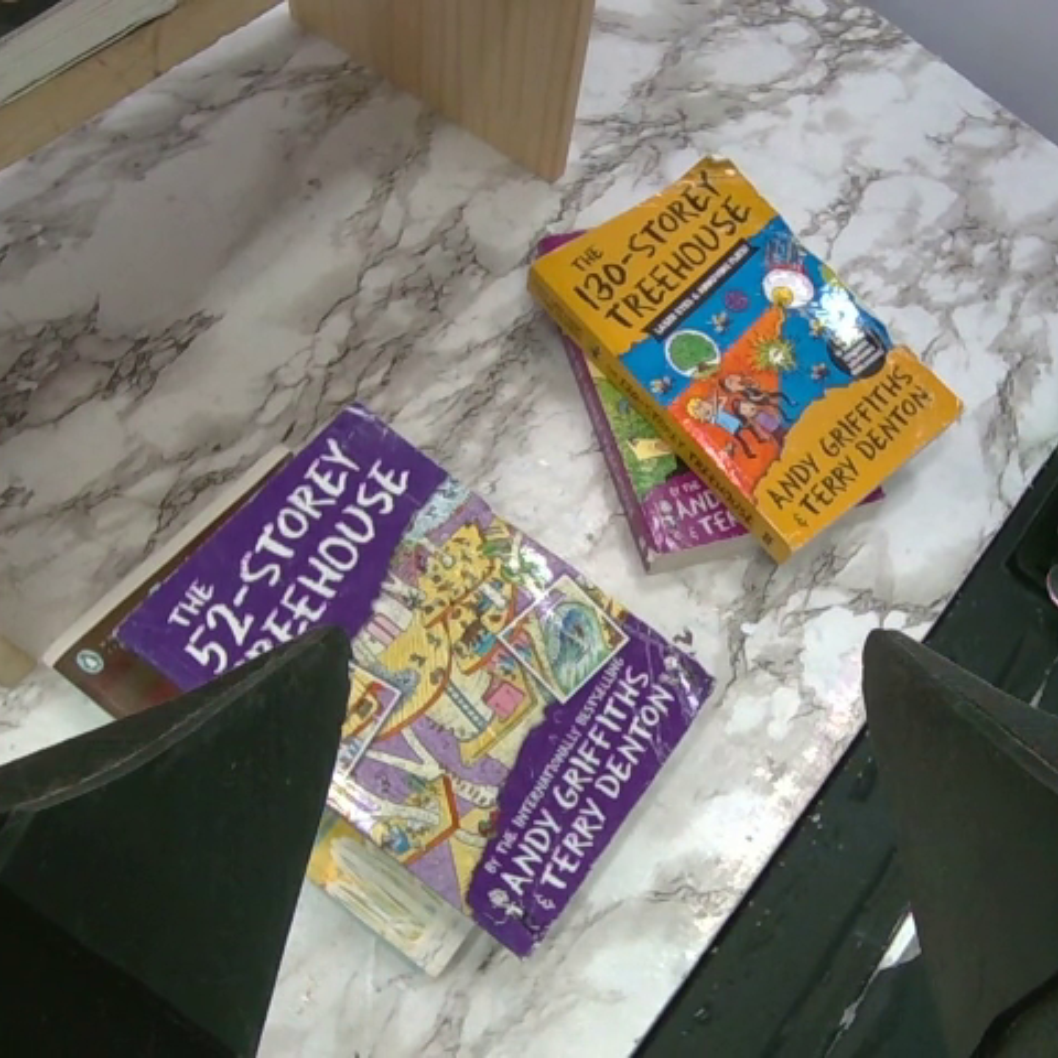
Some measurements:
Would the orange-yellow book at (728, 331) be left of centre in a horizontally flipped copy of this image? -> yes
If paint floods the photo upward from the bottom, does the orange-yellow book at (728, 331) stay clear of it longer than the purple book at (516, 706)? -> yes
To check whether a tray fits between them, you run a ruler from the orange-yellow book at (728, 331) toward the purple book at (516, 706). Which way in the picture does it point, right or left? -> left
